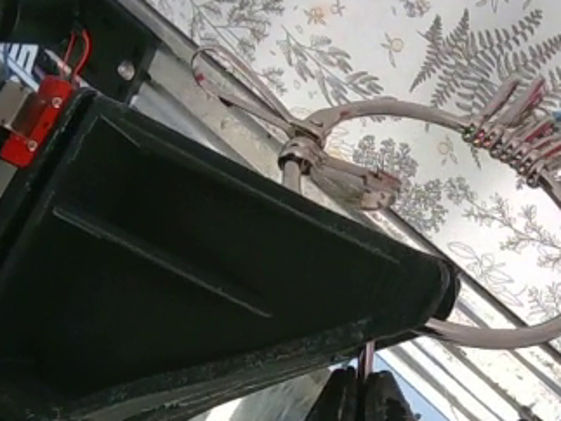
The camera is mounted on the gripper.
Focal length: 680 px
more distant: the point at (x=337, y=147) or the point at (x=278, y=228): The point at (x=337, y=147).
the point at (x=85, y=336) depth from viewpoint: 14.8 centimetres.
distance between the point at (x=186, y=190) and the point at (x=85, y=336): 3.8 centimetres.
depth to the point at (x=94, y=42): 58.2 centimetres.
